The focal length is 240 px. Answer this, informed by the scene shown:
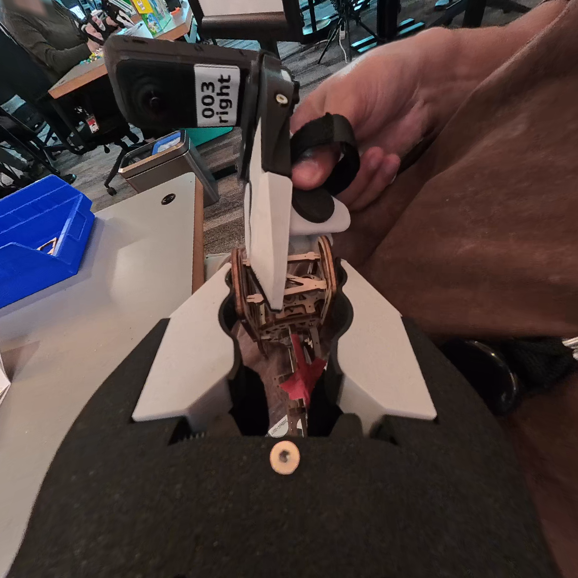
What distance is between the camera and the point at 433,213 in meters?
0.144

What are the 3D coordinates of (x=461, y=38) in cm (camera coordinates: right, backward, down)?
(11.2, -15.7, -16.2)

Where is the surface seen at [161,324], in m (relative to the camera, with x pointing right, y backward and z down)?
(-0.047, -0.089, 0.013)

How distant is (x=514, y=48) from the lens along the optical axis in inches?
6.21

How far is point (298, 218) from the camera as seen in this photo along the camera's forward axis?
13.3 cm

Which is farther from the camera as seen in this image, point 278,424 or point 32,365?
point 32,365

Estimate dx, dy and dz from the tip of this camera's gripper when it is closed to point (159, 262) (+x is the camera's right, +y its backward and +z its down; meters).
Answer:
(-0.222, -0.263, -0.031)

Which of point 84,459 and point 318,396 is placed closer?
point 84,459

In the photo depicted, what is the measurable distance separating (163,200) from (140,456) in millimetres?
575

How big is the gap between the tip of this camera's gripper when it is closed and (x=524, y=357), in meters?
0.116

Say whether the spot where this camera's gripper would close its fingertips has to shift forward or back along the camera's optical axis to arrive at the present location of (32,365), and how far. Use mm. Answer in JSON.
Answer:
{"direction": "forward", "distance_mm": 220}

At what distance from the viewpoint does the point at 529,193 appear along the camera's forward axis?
0.362ft

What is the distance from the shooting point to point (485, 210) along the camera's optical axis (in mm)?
123

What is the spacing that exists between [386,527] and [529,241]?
12.5 cm

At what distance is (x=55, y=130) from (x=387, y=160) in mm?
2480

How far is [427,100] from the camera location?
0.539ft

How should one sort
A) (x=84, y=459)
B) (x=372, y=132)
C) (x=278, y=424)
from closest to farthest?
(x=84, y=459)
(x=372, y=132)
(x=278, y=424)

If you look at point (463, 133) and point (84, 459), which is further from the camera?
point (463, 133)

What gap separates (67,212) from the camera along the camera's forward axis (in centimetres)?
54.9

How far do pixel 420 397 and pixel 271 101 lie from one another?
0.140 m

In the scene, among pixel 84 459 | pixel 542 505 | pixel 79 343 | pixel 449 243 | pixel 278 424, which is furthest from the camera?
pixel 79 343

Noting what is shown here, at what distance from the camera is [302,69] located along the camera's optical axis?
2388 mm

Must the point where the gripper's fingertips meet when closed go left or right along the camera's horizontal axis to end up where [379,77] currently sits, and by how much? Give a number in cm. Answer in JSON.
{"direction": "right", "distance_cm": 5.4}

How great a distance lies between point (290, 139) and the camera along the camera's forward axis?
0.448ft

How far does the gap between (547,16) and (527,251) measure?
18.0cm

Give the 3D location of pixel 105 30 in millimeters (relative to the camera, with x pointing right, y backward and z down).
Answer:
(-1000, -1324, -1409)

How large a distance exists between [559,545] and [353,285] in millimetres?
121
